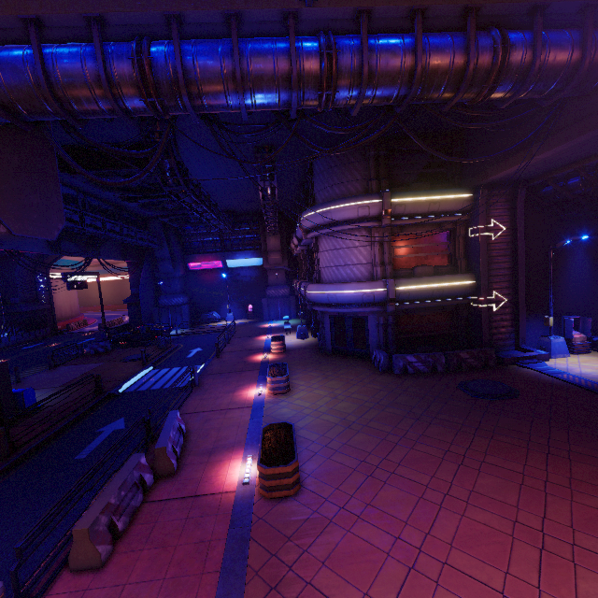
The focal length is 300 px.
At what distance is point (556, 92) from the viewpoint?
31.3 feet

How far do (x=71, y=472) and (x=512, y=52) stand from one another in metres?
18.3

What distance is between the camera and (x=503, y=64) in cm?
866

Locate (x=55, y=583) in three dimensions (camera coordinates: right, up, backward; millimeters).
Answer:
(-4608, -5386, -5660)

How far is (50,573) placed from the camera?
19.3 ft

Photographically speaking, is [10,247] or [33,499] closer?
[33,499]

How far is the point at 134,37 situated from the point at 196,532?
12.8 meters

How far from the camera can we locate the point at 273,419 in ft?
37.5

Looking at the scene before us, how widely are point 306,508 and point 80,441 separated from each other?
31.1ft

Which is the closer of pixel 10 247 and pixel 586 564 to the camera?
pixel 586 564

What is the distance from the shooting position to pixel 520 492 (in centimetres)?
693

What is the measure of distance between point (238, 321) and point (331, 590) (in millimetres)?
33327

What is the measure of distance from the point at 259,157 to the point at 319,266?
24.1 feet

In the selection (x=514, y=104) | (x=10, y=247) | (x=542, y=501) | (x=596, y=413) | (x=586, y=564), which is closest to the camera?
(x=586, y=564)

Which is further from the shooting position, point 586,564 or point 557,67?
point 557,67

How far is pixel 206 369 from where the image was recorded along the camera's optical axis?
1848 cm

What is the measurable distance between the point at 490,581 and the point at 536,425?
6333 mm

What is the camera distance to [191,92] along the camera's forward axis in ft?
27.3

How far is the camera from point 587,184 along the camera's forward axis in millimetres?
13758

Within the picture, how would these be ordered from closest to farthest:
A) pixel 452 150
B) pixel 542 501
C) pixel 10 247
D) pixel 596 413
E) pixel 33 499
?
pixel 542 501 → pixel 33 499 → pixel 596 413 → pixel 452 150 → pixel 10 247

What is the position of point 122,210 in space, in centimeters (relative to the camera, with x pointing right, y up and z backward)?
(-1659, 831, -2816)

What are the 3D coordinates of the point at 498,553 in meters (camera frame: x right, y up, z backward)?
(3.70, -4.73, -5.55)

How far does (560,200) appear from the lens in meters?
15.7
